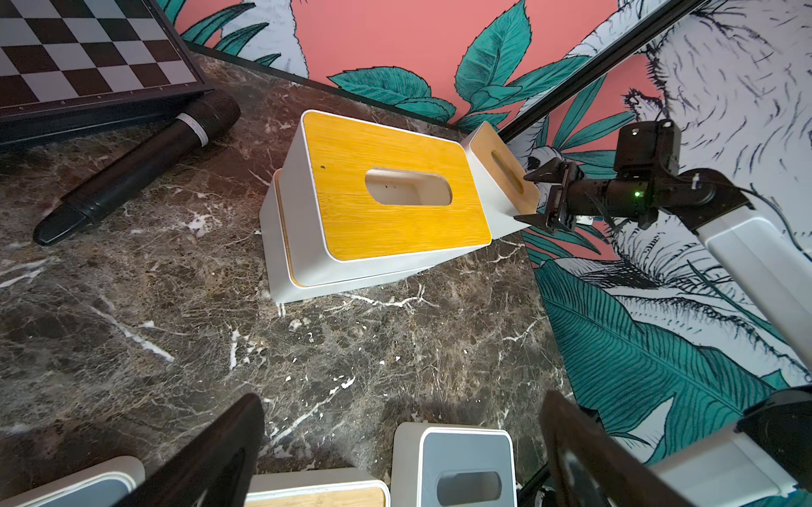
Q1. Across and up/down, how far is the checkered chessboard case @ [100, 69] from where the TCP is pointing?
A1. 31.1cm left and 10.8cm up

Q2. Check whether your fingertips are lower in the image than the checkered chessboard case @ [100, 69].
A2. yes

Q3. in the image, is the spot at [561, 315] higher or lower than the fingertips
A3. higher

